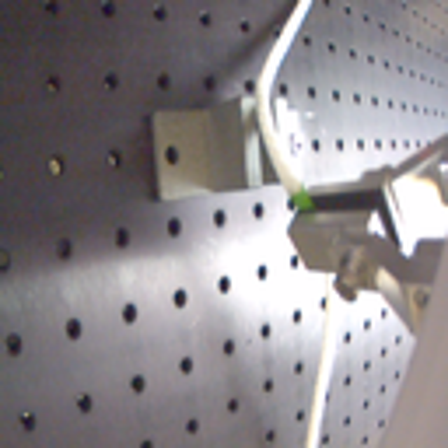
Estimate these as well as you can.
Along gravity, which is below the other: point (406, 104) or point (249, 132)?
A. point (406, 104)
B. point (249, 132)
A. point (406, 104)
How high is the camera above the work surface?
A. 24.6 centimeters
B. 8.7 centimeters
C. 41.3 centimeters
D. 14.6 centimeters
D. 14.6 centimeters
